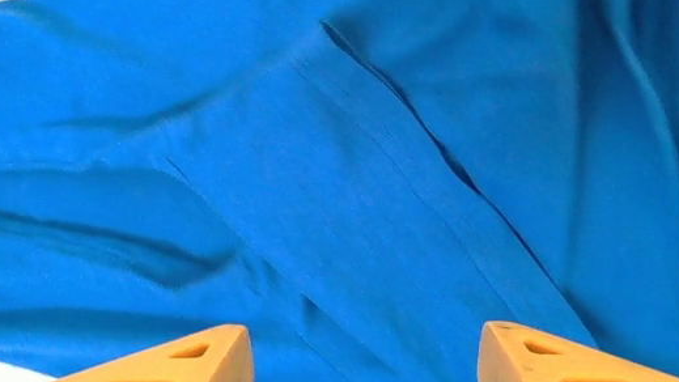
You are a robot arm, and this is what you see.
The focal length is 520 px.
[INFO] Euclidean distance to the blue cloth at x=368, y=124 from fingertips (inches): 5.3
